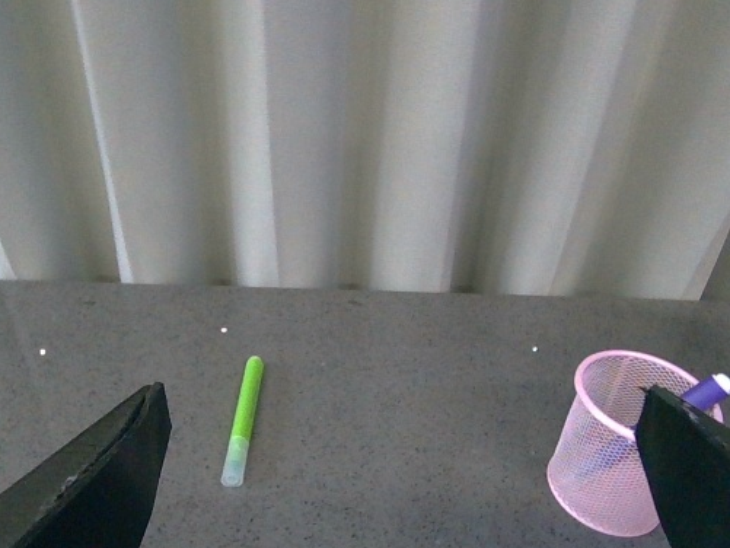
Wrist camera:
Q: How far from the camera would you say the cup at <621, 442> is in centimeters? Just the number.
A: 36.0
Q: From where the camera stands, is the spot at <144, 273> or the spot at <586, 407> closer?
A: spot at <586, 407>
Q: What's the straight distance from the purple pen at <708, 392> over to the spot at <586, 407> in centimeters? Just the number.
A: 7.6
Q: Given the spot at <338, 389> and the spot at <659, 94>, return the one farther from the camera.
A: spot at <659, 94>
Q: Report the depth value at the spot at <312, 171>. Answer in centimeters. Just the number.
A: 58.4
Q: Find the distance between the purple pen at <708, 392> and the camera. Answer in centimeters. Just the number.
A: 37.0
